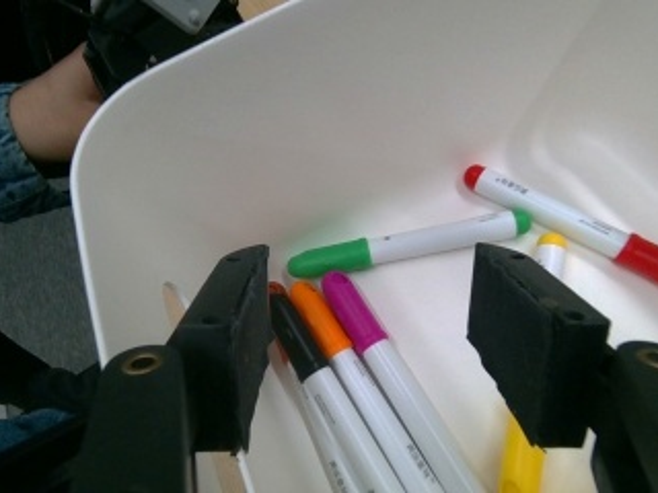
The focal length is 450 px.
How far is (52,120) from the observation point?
269 mm

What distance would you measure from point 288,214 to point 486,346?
0.489 ft

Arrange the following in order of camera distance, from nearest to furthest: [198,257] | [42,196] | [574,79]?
[198,257]
[574,79]
[42,196]

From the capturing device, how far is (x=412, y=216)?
0.844 ft

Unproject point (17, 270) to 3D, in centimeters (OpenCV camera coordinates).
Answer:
(-70.7, 5.4, 101.0)

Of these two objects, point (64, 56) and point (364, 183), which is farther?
point (64, 56)

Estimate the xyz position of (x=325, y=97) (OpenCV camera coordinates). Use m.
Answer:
(-0.001, -0.061, 0.181)

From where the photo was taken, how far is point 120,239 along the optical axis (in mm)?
138

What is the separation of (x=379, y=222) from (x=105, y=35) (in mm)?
175

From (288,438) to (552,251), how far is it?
16.1cm

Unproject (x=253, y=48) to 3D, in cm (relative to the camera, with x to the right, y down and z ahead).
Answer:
(-2.5, -6.8, 15.2)

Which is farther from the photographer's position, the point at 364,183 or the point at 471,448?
the point at 364,183

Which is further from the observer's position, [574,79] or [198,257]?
[574,79]

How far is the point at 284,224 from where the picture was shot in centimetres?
23.4

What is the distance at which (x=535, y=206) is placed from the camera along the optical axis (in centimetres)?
23.6

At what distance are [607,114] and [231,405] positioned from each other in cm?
25.4

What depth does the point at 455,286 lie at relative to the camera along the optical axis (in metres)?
0.24

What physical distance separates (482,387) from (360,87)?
15.1 cm

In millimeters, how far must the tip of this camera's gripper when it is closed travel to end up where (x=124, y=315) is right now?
65

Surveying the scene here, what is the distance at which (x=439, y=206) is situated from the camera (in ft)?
0.85

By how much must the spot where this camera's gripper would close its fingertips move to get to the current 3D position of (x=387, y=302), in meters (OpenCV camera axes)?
(0.022, 0.022, 0.128)

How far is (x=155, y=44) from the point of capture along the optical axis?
0.764ft

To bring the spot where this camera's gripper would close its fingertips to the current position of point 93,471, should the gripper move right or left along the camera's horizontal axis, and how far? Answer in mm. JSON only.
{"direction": "left", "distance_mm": 36}

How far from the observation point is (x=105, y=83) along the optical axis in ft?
0.80

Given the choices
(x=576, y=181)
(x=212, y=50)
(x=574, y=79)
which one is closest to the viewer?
(x=212, y=50)

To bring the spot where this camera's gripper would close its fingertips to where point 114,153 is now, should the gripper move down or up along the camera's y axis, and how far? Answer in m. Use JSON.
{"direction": "up", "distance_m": 0.038}

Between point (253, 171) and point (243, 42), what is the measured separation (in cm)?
5.9
